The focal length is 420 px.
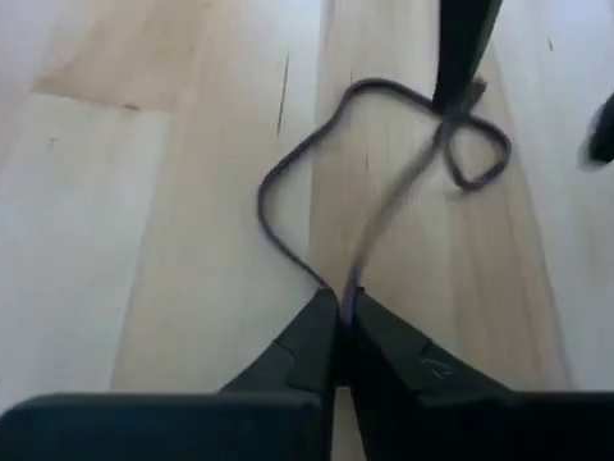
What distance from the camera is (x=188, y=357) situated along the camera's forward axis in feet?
0.34

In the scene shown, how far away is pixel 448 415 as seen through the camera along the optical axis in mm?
47

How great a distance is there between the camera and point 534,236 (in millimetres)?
137

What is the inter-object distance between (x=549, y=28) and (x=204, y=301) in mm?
189

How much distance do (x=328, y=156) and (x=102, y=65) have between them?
8.1cm

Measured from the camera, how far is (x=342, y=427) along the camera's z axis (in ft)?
0.34

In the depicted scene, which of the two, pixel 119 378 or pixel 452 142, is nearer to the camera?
pixel 119 378

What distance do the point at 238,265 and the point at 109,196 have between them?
42 millimetres

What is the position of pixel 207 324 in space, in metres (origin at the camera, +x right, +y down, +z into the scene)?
(-0.026, 0.025, 0.108)

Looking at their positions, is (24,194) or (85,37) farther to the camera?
(85,37)

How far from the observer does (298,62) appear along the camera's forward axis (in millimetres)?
152

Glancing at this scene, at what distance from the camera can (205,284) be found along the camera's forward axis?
4.42 inches

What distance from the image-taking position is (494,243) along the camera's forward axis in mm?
133

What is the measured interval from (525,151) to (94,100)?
0.15 metres

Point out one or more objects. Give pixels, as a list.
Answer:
- band (370, 192)

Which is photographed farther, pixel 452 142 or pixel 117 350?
pixel 452 142

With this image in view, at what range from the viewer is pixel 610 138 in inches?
3.63

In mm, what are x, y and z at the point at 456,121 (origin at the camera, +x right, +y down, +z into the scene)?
(54, -40, 152)
